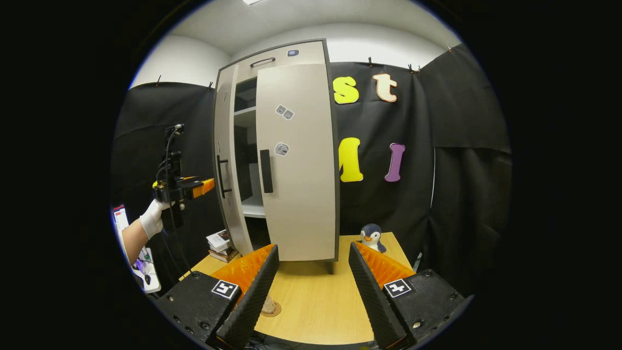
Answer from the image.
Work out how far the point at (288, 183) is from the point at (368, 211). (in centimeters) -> 75.9
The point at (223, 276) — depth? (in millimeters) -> 74
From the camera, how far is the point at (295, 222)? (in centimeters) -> 49.8
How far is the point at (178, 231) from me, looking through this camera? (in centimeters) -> 81.0
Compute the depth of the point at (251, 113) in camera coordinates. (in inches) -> 22.5
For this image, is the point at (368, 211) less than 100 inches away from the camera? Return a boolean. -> true
